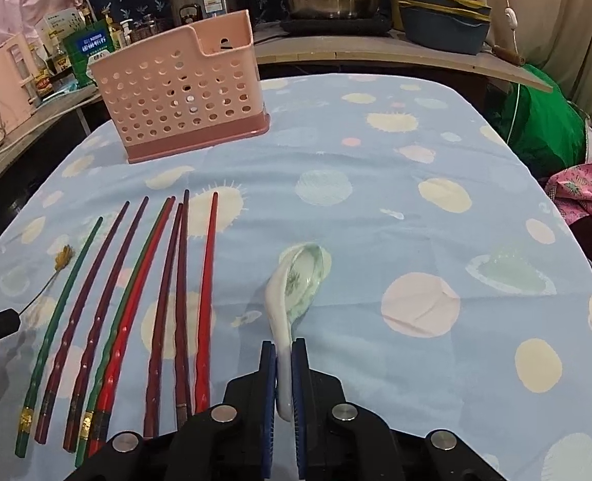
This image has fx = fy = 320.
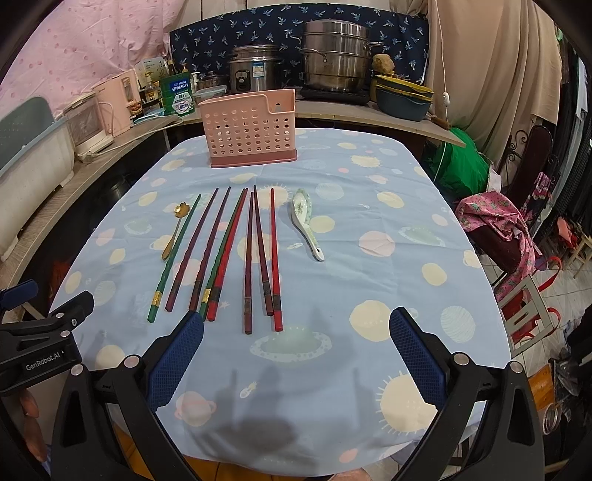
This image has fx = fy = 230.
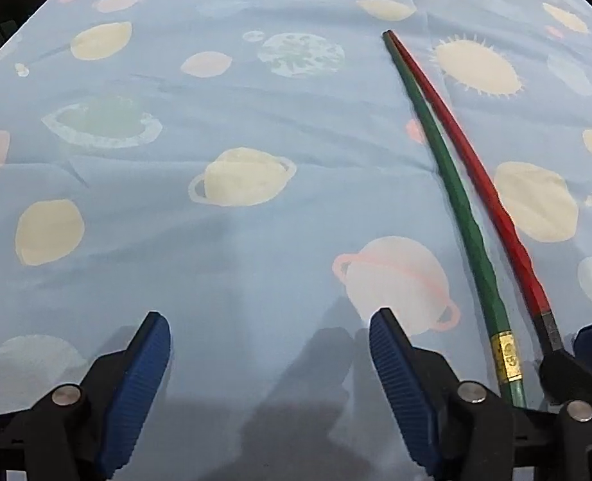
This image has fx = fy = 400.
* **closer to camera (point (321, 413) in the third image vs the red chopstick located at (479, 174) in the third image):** point (321, 413) in the third image
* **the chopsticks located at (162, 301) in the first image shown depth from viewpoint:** 19.8 cm
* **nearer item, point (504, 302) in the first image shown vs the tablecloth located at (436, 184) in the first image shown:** point (504, 302) in the first image shown
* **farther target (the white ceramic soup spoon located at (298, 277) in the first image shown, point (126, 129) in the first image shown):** point (126, 129) in the first image shown
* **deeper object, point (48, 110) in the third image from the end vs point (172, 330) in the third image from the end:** point (48, 110) in the third image from the end
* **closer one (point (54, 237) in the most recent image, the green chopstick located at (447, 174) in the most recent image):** point (54, 237) in the most recent image
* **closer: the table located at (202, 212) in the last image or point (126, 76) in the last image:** the table located at (202, 212) in the last image
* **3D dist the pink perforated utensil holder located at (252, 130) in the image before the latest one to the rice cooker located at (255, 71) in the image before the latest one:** 64.9 cm
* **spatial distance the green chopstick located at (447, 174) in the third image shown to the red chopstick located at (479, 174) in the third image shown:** 1.7 cm
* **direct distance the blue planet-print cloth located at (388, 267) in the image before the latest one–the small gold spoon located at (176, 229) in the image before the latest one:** 30.3 cm
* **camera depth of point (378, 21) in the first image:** 63.7 cm
